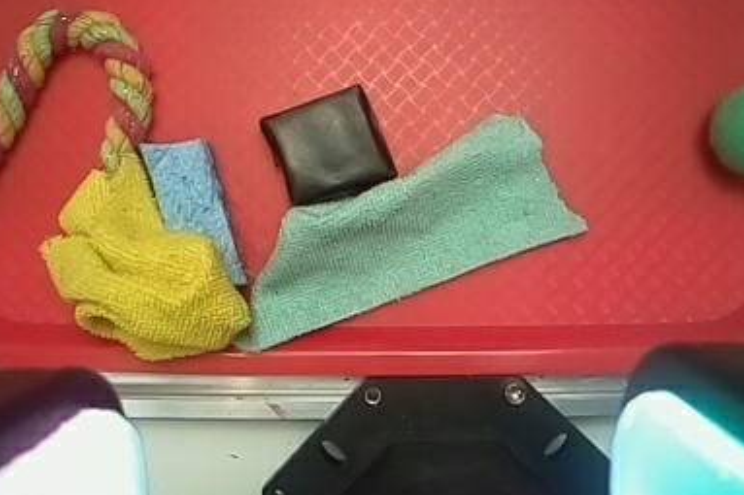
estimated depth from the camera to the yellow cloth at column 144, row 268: 27.4 cm
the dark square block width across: 4.6 cm
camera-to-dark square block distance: 28.6 cm
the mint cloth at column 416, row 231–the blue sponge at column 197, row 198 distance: 9.9 cm
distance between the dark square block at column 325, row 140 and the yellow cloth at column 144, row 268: 9.6 cm
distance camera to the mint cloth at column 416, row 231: 29.1 cm
